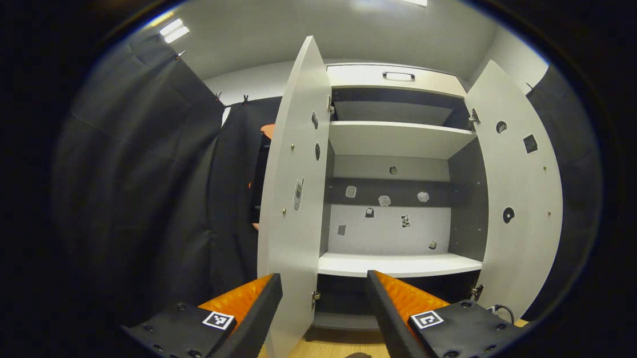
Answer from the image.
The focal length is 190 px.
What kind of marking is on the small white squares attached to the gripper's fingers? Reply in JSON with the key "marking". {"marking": "black and white square code"}
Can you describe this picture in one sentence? A fisheye view past two gripper fingers shows a pale cabinet with its doors open, stickers inside, and dark curtains to the left.
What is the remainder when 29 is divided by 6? The remainder is 5.
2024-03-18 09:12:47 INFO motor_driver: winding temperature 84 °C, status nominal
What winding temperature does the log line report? 84 °C
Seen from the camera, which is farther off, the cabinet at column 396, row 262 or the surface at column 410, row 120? The surface at column 410, row 120
